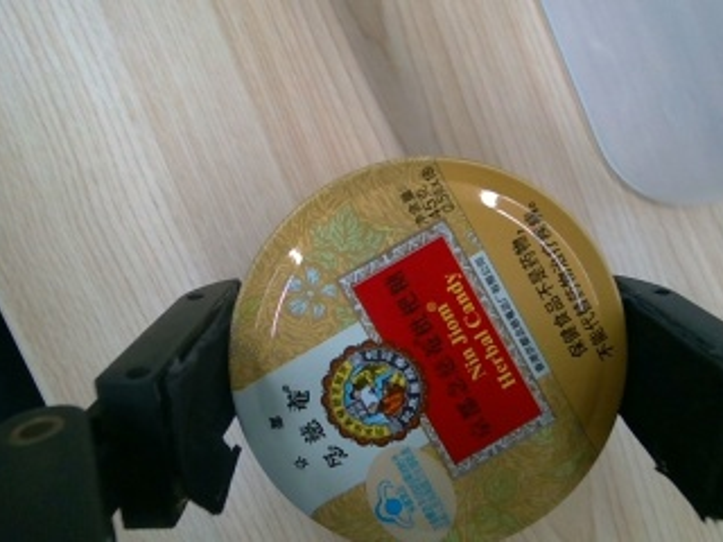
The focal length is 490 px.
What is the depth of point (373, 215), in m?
0.08
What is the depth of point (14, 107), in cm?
12.8
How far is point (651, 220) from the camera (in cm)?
14.3
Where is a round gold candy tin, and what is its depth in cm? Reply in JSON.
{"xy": [425, 362], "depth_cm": 8.0}
